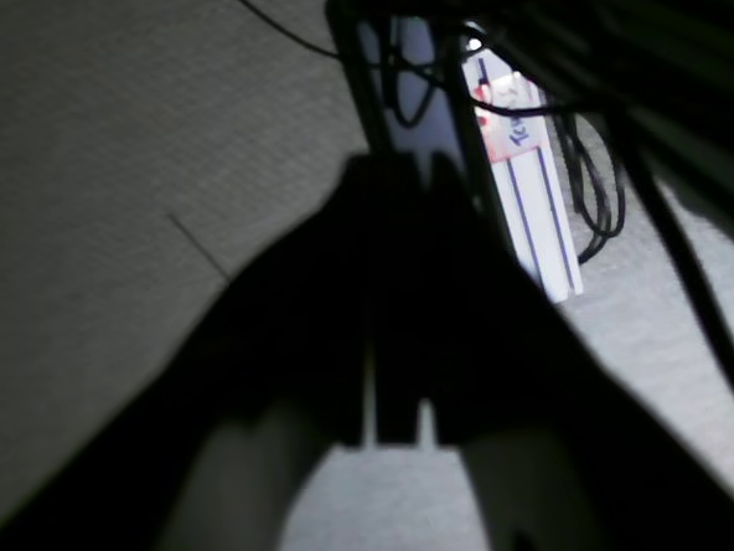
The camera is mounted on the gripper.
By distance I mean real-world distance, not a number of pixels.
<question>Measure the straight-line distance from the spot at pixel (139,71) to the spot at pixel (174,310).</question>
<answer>~25 cm</answer>
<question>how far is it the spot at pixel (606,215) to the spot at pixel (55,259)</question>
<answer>~56 cm</answer>
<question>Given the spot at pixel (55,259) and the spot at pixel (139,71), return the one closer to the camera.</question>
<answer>The spot at pixel (139,71)</answer>
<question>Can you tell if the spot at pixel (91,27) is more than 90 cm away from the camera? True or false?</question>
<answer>False</answer>
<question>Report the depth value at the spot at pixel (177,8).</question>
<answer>~57 cm</answer>
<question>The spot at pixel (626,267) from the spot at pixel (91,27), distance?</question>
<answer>~60 cm</answer>
